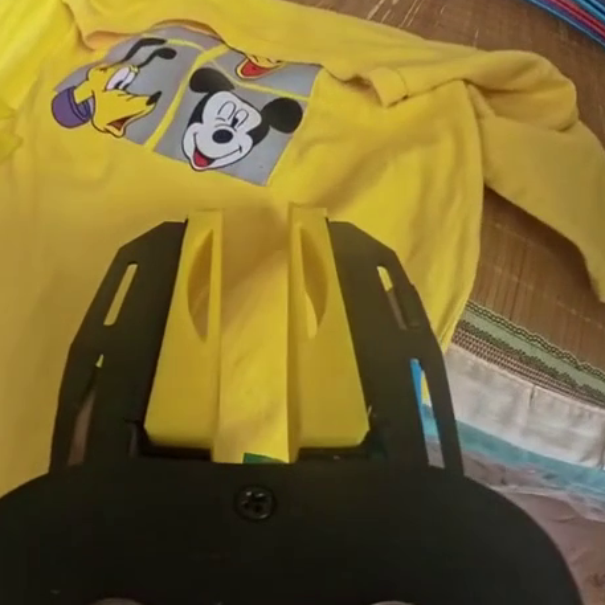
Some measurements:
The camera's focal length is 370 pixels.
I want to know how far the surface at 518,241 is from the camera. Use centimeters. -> 22.8cm
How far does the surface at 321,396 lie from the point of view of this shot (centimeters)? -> 7.2cm
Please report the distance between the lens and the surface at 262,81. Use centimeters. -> 24.4cm
